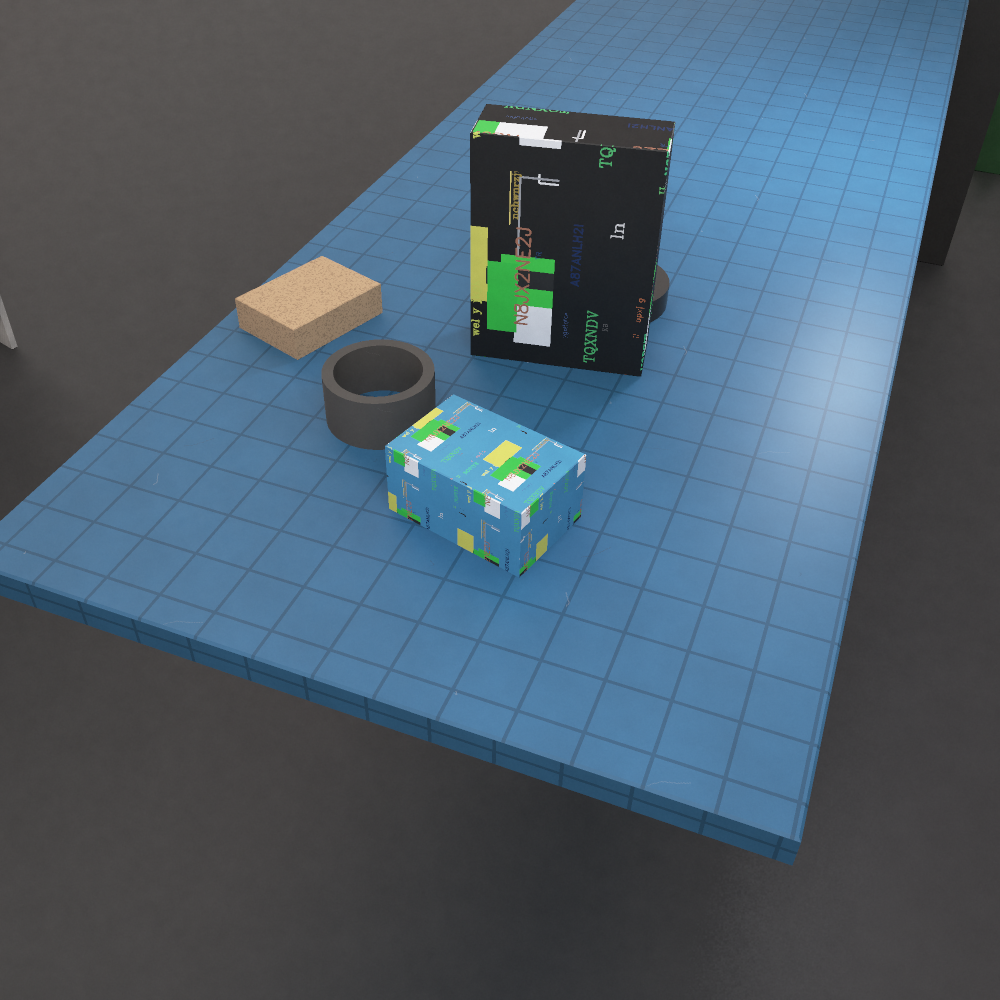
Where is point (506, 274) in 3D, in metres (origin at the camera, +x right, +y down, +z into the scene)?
(0.006, -0.199, 0.947)

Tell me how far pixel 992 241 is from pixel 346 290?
2354mm

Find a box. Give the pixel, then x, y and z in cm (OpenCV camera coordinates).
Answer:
(565, 235), at (5.6, -22.5, 91.1)

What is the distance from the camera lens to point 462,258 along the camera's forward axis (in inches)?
45.30

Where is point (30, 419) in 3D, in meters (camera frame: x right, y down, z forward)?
(-0.957, -0.164, 2.184)

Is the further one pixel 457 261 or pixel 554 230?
pixel 457 261

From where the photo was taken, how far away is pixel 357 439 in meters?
0.899

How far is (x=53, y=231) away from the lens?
2784 millimetres

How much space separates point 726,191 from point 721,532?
23.87 inches

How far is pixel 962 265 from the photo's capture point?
2.726 metres

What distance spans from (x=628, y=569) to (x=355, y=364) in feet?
1.025

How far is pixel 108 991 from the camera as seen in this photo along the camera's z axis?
1.323 m

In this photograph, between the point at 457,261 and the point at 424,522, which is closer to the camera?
the point at 424,522

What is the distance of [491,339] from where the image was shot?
995mm

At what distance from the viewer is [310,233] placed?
2.798 m

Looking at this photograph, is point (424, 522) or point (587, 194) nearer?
point (424, 522)

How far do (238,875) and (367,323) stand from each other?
32.01 inches

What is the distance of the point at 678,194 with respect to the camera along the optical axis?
1275 mm
